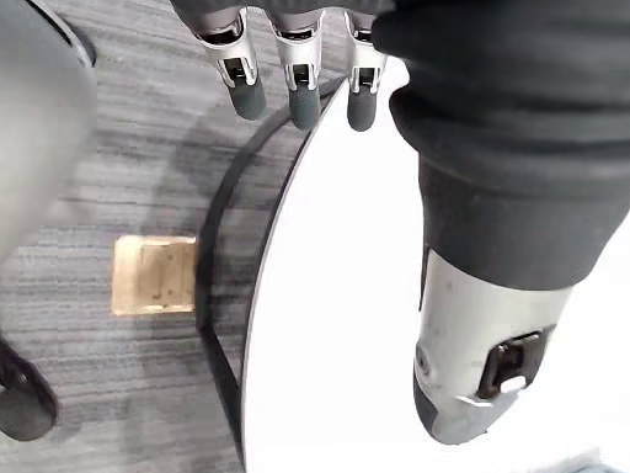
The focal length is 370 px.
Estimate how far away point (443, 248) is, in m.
0.07
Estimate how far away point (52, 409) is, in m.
0.53
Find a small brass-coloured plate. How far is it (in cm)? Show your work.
Pixel: (154, 266)
Opposite edges: (153, 313), (155, 236)
Size in the image = √((155 − 153)² + (313 − 236)²) = 77 px
Actual size ≈ 11.8 cm
Depth = focal length × actual size ÷ size in the image = 370 × 11.8 ÷ 77 = 56.7 cm
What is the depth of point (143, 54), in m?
0.54
